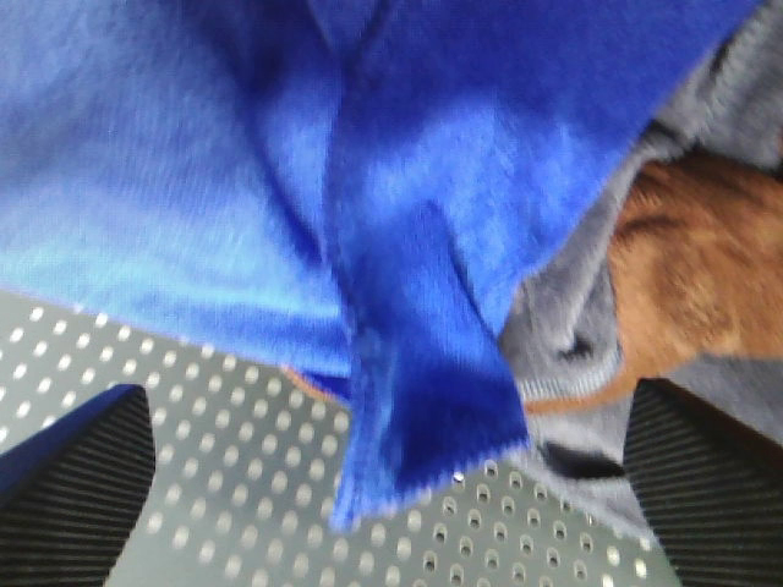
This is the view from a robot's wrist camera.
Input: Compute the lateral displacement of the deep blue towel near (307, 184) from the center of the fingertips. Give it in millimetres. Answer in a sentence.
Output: The TCP must translate sideways to align with the deep blue towel near (307, 184), by 19 millimetres to the left.
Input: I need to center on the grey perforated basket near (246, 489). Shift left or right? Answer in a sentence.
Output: For alignment with the grey perforated basket near (246, 489), the direction of travel is left.
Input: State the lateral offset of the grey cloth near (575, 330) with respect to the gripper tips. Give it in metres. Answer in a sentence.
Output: Measured left/right from the fingertips, the grey cloth near (575, 330) sits 0.054 metres to the right.
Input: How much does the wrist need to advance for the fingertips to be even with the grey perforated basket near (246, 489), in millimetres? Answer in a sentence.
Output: The gripper's remaining advance to be level with the grey perforated basket near (246, 489) is 75 millimetres.
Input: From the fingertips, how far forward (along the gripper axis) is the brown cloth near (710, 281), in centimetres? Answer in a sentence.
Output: Along where the gripper points, the separation between its tips and the brown cloth near (710, 281) is 3.7 centimetres.
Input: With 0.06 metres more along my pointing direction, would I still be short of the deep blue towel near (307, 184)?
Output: no
